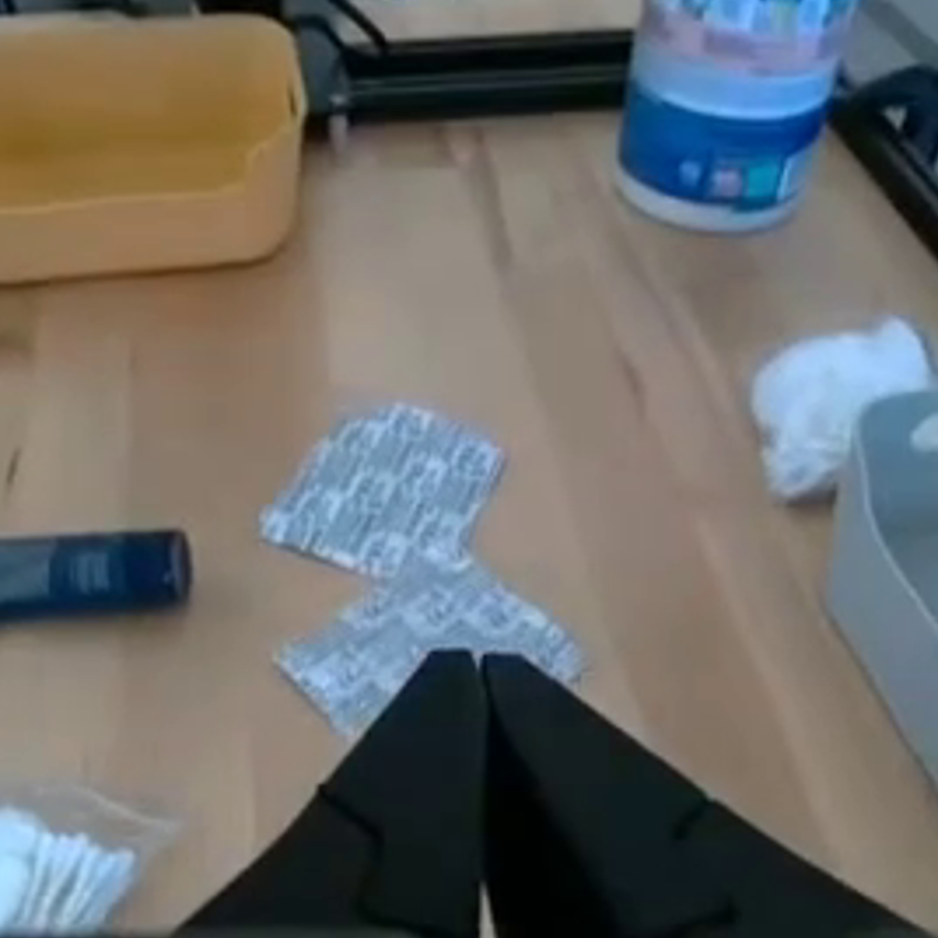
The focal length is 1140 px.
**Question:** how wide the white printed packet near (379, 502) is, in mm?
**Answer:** 81 millimeters.

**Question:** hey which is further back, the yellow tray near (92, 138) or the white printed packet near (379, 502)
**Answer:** The yellow tray.

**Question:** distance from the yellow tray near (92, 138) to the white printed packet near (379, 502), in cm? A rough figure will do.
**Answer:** 32 centimeters.

